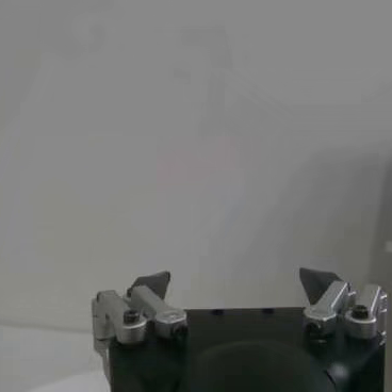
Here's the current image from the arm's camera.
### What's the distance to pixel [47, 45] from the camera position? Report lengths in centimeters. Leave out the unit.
56.2

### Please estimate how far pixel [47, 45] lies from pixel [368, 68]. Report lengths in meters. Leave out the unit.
0.570

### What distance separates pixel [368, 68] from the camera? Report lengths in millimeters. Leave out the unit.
654

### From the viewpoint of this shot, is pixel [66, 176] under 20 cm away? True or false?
false

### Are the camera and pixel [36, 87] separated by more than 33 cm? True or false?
true

